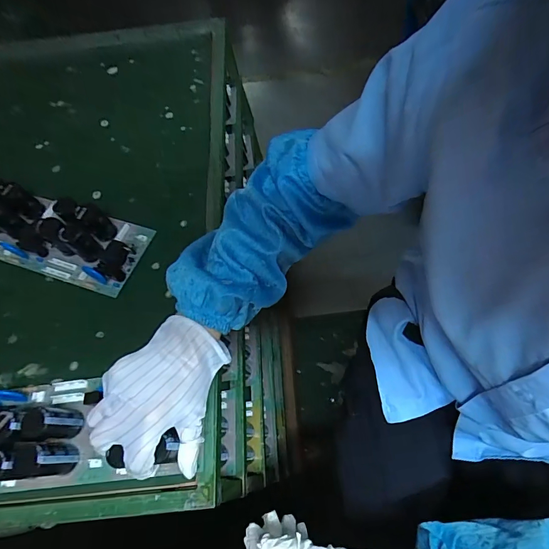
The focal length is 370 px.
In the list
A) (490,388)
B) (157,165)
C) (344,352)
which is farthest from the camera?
(344,352)

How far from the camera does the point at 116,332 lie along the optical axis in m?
0.50

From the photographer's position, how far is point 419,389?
434mm

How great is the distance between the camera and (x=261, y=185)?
1.280ft

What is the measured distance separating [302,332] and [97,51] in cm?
84.6

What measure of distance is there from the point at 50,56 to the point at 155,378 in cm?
77.4

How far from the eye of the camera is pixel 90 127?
2.331ft

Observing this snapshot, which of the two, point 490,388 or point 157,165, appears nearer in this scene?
point 490,388

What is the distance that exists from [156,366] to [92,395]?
12.3 centimetres

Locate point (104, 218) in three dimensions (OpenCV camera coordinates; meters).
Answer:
(-0.227, -0.074, 0.533)

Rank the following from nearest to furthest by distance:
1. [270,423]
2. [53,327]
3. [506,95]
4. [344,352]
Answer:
[506,95]
[53,327]
[270,423]
[344,352]

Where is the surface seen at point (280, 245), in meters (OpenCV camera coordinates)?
(0.008, -0.028, 0.368)

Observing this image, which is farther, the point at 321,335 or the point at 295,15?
the point at 295,15

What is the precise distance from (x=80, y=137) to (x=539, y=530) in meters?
0.83

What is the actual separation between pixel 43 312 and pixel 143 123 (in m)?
0.36

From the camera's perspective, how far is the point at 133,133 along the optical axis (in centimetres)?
67.1

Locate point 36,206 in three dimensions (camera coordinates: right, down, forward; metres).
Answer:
(-0.351, -0.099, 0.599)

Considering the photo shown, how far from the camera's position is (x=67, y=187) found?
63.7cm

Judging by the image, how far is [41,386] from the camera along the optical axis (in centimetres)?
46.4

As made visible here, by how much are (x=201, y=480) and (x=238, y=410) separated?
0.14 metres

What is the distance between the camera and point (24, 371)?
49.4 cm

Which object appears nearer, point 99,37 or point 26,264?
point 26,264

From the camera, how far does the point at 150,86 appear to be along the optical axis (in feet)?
2.34
